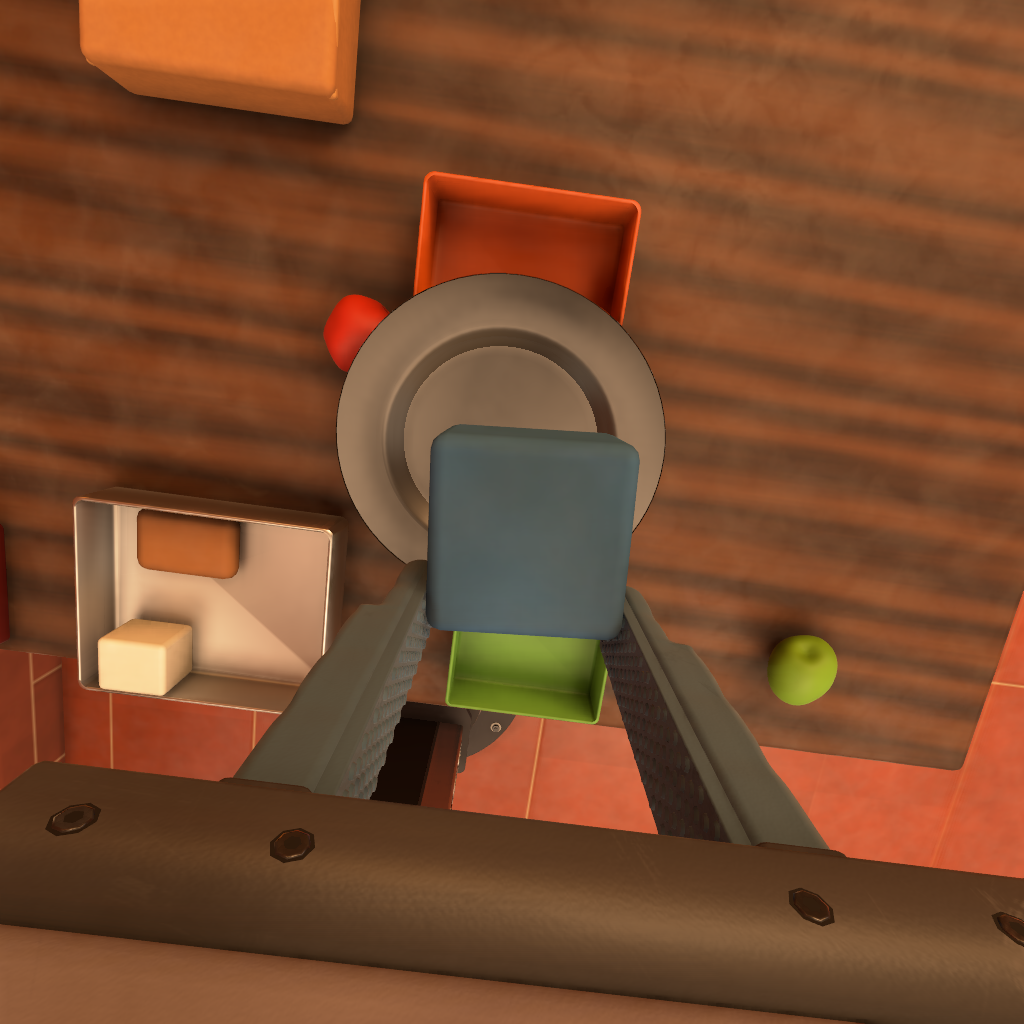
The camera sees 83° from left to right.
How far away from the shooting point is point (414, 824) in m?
0.069

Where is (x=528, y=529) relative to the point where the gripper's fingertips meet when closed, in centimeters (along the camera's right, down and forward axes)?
(0.2, -2.8, -4.1)

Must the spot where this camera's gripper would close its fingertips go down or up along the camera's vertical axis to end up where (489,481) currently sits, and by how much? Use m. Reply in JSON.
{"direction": "up", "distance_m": 0.042}

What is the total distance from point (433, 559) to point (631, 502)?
0.194ft

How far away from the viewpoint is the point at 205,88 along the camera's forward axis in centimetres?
42.7

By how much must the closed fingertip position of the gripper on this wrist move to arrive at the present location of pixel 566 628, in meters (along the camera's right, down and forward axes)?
(0.013, 0.001, -0.035)

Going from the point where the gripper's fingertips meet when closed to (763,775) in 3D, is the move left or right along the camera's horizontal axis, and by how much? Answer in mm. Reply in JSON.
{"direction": "right", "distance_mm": 43}

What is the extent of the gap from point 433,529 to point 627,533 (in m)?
0.056

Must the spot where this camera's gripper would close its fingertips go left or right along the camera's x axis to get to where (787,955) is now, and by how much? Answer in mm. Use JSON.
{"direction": "right", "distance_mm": 25}

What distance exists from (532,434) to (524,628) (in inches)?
2.28

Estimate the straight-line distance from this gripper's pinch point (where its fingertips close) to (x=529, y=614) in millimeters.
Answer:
36

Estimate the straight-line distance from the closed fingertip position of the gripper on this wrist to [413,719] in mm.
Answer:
1168

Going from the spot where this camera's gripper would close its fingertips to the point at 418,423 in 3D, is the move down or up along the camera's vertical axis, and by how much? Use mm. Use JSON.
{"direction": "up", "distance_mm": 103}

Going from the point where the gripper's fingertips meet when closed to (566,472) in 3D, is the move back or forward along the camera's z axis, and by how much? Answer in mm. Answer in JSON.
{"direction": "back", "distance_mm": 45}

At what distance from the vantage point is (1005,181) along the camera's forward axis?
467 millimetres

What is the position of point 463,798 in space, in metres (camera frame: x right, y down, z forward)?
(-0.126, 0.743, 1.496)

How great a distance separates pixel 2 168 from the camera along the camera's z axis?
1.554ft

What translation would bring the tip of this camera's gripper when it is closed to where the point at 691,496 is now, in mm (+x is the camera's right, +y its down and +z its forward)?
(161, -47, 320)

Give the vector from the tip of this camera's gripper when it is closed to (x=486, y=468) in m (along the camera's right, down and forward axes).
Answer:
(-0.010, -0.045, -0.045)

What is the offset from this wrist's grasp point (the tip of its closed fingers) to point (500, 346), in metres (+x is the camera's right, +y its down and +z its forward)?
(-0.012, -0.157, 0.227)
